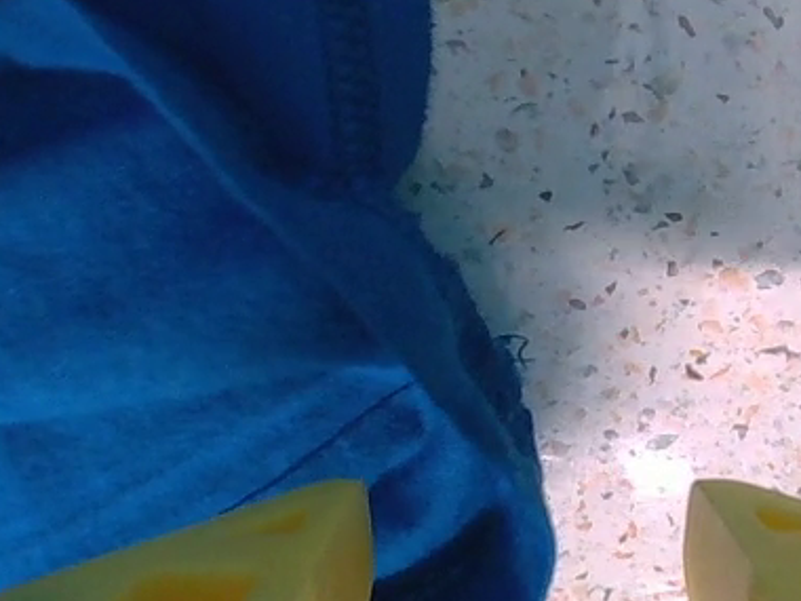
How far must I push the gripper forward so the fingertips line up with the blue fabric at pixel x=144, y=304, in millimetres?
Roughly 17 mm ahead of the tips.
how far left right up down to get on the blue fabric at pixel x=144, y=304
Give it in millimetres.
Move 47 mm left and 18 mm up.
